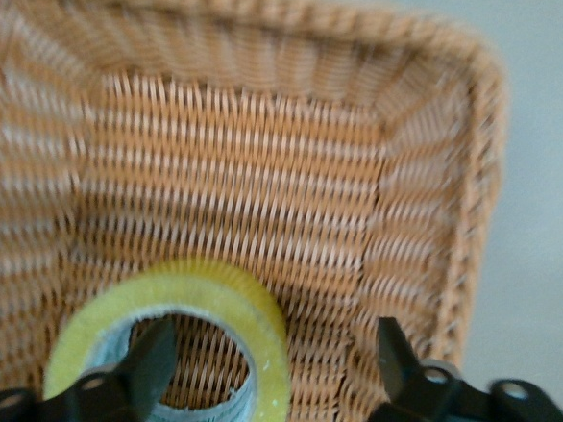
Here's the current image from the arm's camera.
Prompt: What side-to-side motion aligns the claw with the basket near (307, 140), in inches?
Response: Right 0.6 inches

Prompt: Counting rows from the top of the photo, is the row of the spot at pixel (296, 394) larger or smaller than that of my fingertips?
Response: Larger

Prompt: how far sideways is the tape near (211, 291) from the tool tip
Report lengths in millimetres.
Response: Left 29 millimetres

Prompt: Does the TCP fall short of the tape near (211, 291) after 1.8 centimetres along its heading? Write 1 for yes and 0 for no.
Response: 0

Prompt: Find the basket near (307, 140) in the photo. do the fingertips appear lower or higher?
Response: Lower

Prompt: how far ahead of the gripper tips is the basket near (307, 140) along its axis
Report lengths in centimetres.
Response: Approx. 6.6 centimetres

